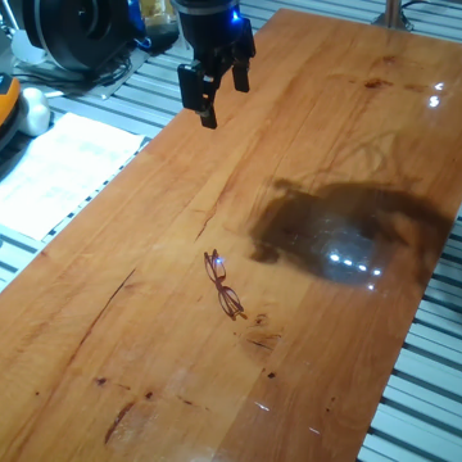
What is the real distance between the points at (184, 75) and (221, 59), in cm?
5.5
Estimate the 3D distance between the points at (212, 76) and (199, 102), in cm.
4.4
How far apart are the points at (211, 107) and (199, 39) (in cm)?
9.3
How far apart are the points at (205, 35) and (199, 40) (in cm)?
1.2
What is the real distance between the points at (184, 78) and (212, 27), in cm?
7.3
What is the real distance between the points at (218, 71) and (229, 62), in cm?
3.4
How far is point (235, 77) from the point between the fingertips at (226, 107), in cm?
4.8
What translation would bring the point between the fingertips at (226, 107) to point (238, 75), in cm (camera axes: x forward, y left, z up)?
0.7, -1.6, 4.7
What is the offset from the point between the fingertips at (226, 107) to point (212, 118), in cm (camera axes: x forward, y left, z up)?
-4.5, 1.3, -2.5
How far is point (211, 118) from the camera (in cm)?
79.5
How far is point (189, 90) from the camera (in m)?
0.743
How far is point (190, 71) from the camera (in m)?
0.724
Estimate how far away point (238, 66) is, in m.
0.835
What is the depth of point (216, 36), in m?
0.718
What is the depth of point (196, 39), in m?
0.723
